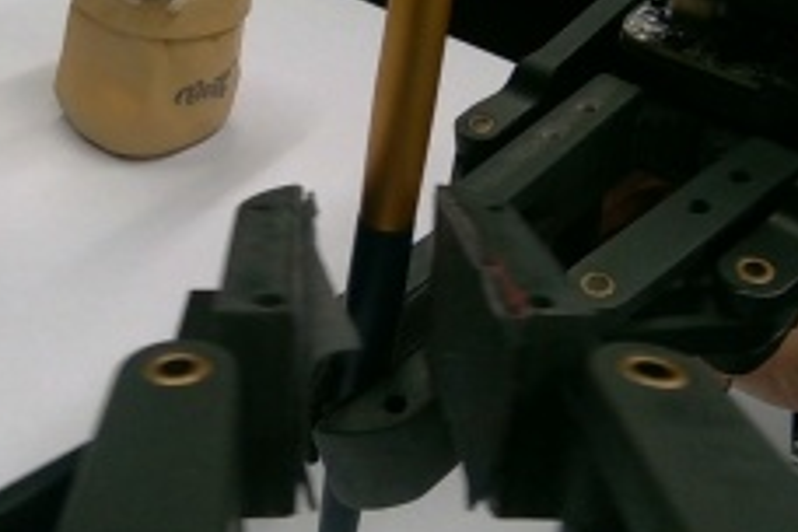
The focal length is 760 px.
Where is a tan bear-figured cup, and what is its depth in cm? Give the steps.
Pixel: (148, 68)
Endpoints: (67, 33), (240, 59)
Span in pixels = √((240 - 67)² + (59 - 33)²) = 175 px
Physical span ≈ 7.7 cm
Distance = focal length · physical span / span in pixels = 760 · 7.7 / 175 = 33.4 cm
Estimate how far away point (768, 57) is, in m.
0.139
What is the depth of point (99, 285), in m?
0.284
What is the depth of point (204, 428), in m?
0.062
